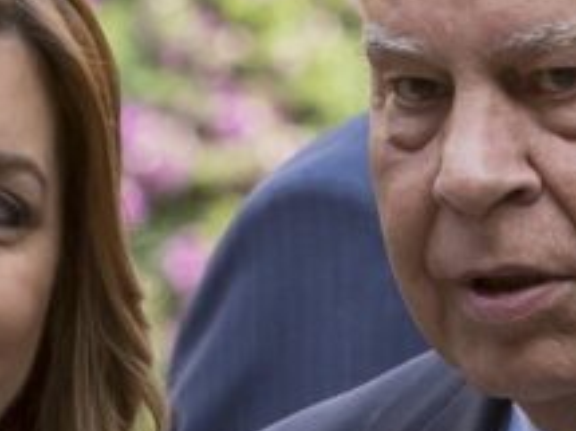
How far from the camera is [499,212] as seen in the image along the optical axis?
3549 millimetres

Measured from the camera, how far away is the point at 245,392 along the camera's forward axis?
4582 millimetres

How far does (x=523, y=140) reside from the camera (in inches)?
139

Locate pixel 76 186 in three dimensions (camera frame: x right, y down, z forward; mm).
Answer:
(-246, -34, 4076)

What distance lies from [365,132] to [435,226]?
3.34 ft

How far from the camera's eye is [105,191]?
4077 millimetres

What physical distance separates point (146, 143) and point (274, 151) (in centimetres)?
47

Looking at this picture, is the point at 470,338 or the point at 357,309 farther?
the point at 357,309

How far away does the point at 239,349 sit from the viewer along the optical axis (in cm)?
459

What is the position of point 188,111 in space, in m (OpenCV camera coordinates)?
(-0.34, -0.35, 11.86)

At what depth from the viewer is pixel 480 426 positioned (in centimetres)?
398

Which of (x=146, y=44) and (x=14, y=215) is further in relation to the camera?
(x=146, y=44)

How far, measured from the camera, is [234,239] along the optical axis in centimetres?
463

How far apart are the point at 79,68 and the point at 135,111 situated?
25.6ft

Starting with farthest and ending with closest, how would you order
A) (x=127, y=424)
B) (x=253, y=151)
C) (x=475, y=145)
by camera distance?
(x=253, y=151) → (x=127, y=424) → (x=475, y=145)

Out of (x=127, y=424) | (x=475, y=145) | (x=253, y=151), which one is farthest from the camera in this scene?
(x=253, y=151)

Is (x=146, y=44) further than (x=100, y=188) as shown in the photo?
Yes

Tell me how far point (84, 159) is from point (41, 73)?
119 mm

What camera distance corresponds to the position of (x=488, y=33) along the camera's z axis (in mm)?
3521

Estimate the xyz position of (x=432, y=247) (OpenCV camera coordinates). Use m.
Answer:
(0.15, 0.03, 3.62)

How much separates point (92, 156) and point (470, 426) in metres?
0.53

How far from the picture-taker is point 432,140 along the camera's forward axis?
361cm

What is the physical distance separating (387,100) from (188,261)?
25.7 ft
